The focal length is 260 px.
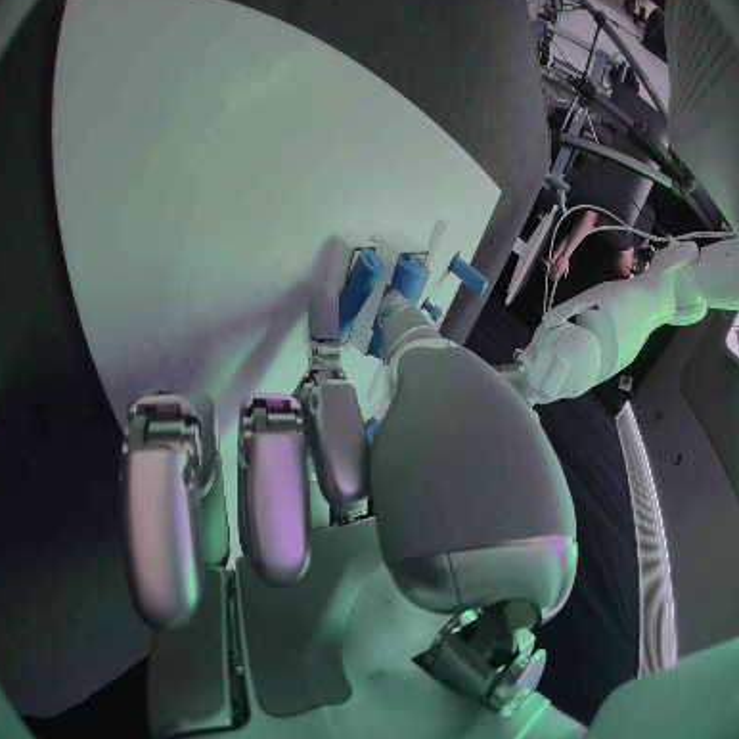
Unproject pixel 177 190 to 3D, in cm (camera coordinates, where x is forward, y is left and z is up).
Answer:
(6.0, 6.1, 4.6)

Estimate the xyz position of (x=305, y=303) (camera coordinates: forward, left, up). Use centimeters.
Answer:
(13.8, 3.5, 2.9)

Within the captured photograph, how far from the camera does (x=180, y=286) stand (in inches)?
3.07

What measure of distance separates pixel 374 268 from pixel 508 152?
270mm

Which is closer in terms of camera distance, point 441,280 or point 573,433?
point 441,280

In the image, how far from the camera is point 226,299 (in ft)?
0.320

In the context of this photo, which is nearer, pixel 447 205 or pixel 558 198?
pixel 447 205

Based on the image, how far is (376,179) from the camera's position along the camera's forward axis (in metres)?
0.125

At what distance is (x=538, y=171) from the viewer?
41.4 cm

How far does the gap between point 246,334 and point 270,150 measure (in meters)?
0.068

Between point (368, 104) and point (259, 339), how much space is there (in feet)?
0.351

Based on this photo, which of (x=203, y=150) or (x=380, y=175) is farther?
(x=380, y=175)

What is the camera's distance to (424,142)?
0.442 feet

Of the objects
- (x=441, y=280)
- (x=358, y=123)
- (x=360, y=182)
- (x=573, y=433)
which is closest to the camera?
(x=358, y=123)

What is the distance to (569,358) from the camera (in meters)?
0.314

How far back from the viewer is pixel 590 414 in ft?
6.055

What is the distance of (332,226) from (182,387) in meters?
0.096

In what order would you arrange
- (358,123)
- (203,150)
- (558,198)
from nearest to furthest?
(203,150) < (358,123) < (558,198)

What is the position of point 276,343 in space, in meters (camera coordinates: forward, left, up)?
(0.137, 0.051, 0.011)

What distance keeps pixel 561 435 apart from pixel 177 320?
1.996m

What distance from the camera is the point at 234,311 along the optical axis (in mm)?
104

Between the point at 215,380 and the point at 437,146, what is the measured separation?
17.8cm

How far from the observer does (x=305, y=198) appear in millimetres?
101
